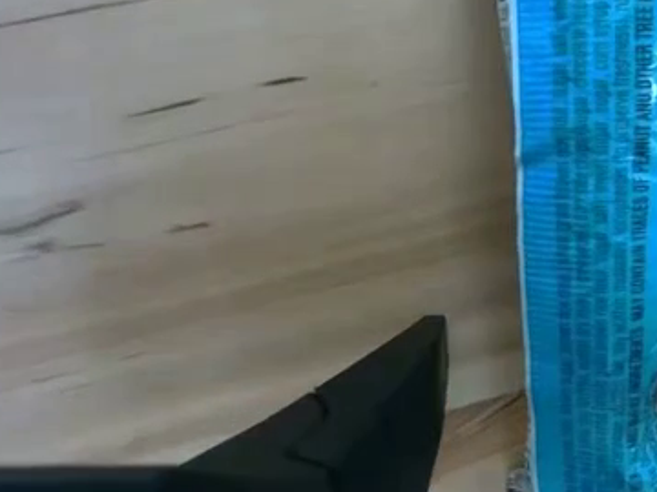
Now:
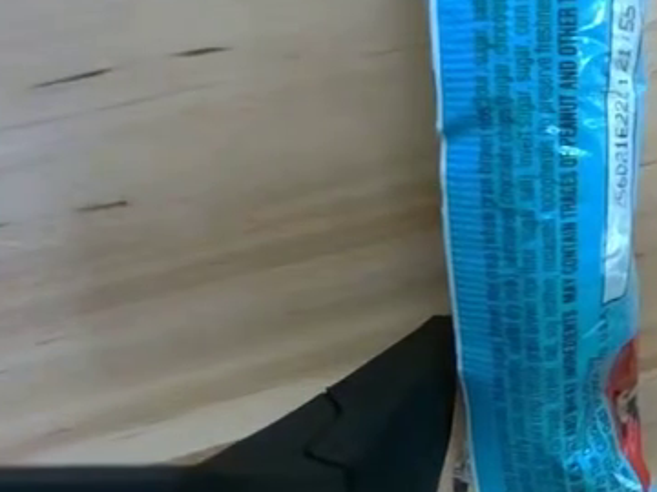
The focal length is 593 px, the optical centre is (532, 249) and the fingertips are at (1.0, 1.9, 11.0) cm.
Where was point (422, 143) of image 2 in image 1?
[485, 168]
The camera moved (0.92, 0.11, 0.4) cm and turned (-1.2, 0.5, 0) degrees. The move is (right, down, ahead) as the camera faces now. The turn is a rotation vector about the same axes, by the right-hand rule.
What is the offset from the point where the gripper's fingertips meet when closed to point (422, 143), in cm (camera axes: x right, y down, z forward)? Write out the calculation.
Same point in image 1: (485, 168)
Lens distortion: small
Without the rotation = (485, 168) rotated by (1.2, -0.5, 0) degrees = (480, 155)
Shift in x = 480 - 422 = 58 px
Pixels from centre = 480 - 532 = -52 px
Depth = (focal length * move right - pixels from centre * move ahead) / shift = (593 * 0.92 - (-52) * 0.4) / 58 = (545.56 - (-20.8)) / 58 = 566.36 / 58 = 9.8 cm
Right of the camera = (x - centre x) * depth / focal length = (422 - 532) * 9.8 / 593 = -1.8 cm
Down from the camera = (y - centre y) * depth / focal length = (143 - 249) * 9.8 / 593 = -1.8 cm
Offset = (right, down, depth) - fingertips = (-1.8, -1.8, 9.8) - (1.0, 1.9, 11.0) = (-2.8, -3.7, -1.2) cm
If I closed now, would that point be between the fingertips? no
